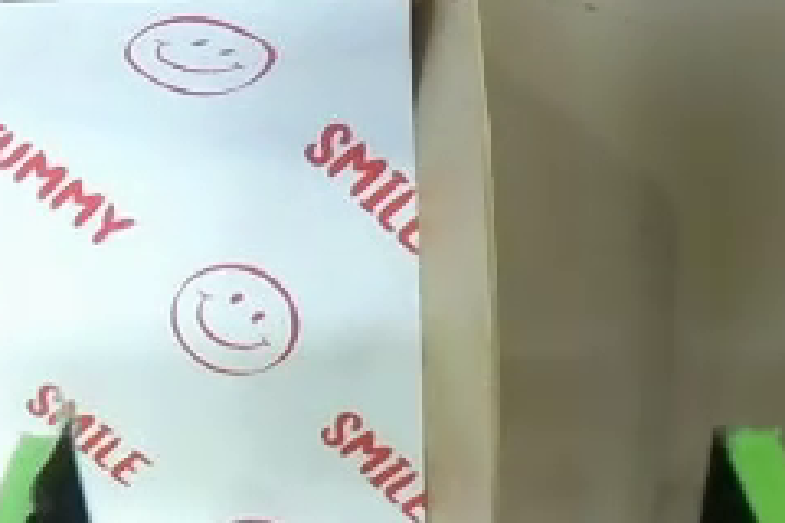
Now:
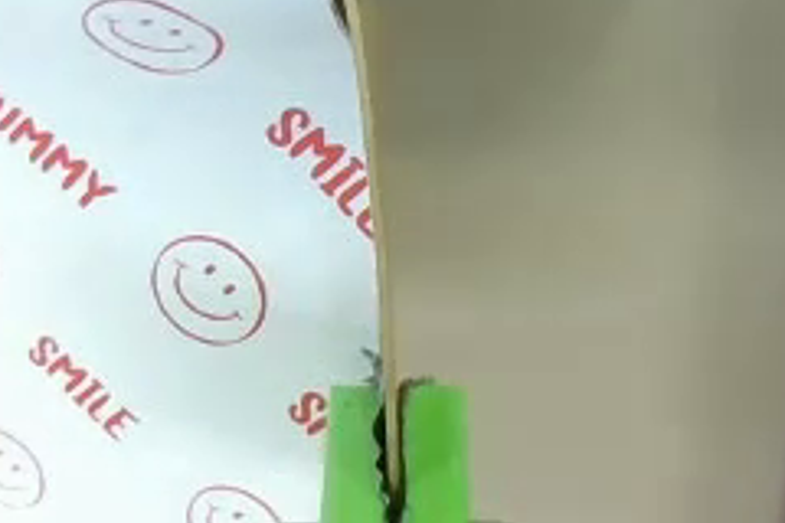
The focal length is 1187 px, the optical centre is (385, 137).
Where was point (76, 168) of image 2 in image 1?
moved
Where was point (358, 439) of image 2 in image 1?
moved
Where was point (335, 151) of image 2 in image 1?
moved
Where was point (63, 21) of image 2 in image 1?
moved
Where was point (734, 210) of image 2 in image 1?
out of view
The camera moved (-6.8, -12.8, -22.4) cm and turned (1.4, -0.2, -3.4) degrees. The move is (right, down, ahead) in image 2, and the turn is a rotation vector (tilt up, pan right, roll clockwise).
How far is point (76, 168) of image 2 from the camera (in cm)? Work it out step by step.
Match in image 1: it moved, so can't triangulate
Estimated depth ≈ 14.7 cm
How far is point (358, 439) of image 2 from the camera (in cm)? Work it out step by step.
Match in image 1: it moved, so can't triangulate
Estimated depth ≈ 12.5 cm
